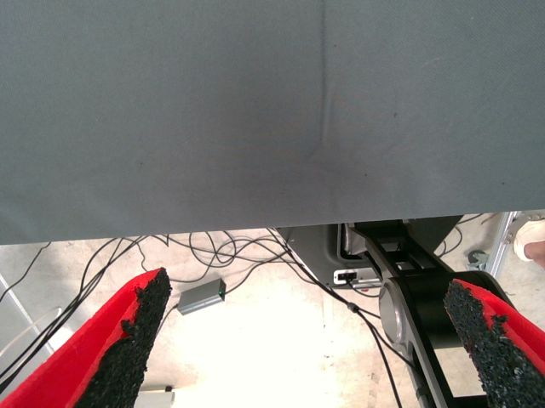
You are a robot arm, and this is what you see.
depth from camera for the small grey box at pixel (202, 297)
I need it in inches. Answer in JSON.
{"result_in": 55.0}
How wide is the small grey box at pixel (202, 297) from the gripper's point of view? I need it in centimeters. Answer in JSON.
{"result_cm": 9.3}
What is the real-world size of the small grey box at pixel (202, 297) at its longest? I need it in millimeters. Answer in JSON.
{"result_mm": 221}
